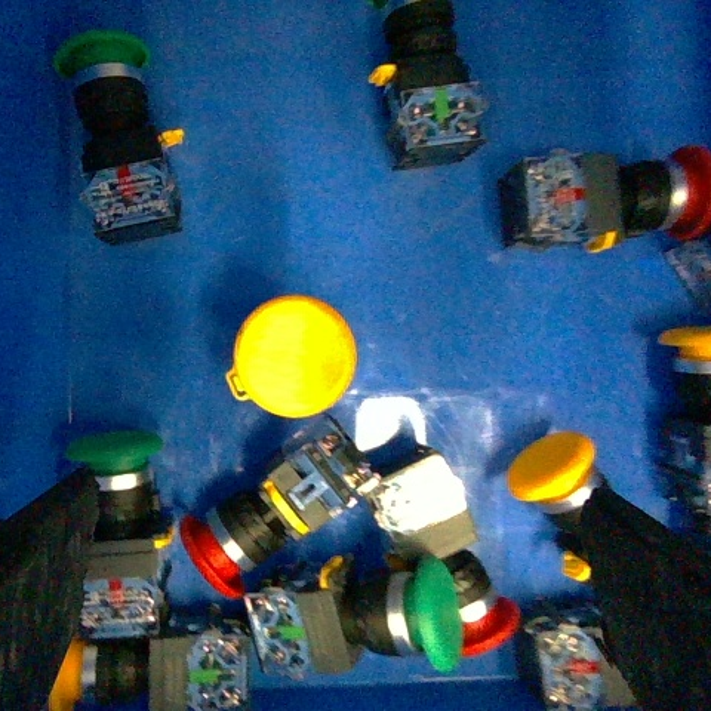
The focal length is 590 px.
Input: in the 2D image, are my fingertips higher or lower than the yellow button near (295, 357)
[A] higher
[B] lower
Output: B
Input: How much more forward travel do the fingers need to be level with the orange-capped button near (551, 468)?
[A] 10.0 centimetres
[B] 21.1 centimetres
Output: A
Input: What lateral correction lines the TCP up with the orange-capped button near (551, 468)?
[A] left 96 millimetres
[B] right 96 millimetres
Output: B
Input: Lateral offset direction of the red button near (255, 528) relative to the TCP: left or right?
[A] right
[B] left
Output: B
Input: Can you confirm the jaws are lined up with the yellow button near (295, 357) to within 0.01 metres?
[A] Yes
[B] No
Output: B
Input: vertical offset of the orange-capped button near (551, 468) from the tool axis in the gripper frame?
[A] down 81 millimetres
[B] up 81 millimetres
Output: A
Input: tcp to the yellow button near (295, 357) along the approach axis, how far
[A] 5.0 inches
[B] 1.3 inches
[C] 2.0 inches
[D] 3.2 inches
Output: D
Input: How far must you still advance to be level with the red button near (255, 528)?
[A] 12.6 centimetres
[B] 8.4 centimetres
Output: B
